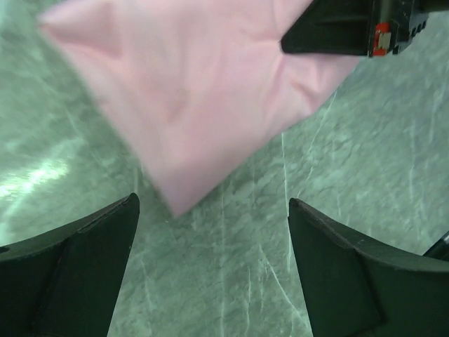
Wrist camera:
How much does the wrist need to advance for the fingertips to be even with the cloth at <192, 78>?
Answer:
130mm.
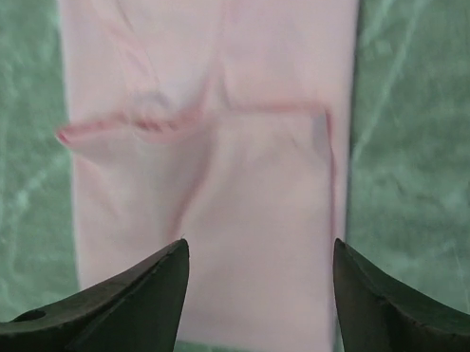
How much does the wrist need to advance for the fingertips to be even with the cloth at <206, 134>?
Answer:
137mm.
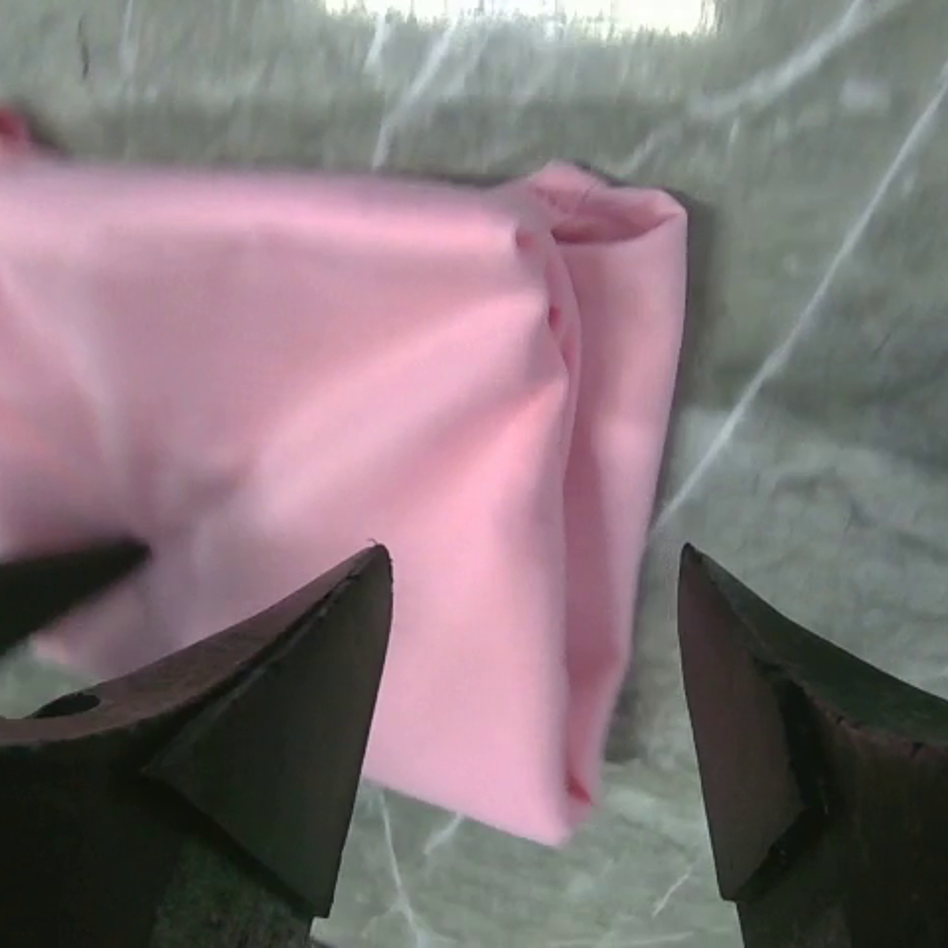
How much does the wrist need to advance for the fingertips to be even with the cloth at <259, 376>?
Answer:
74mm.
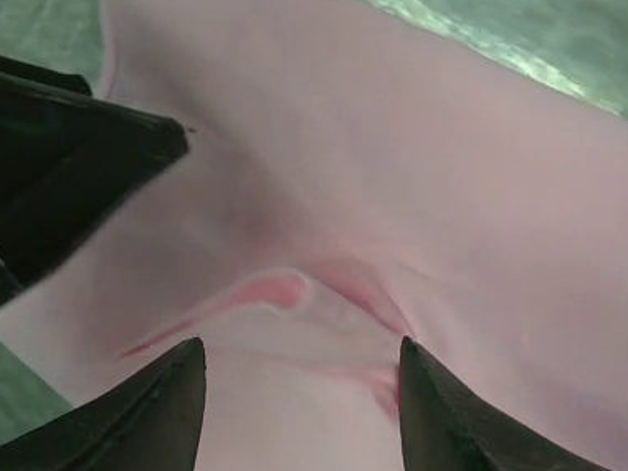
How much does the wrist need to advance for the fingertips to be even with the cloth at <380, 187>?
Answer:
110mm.
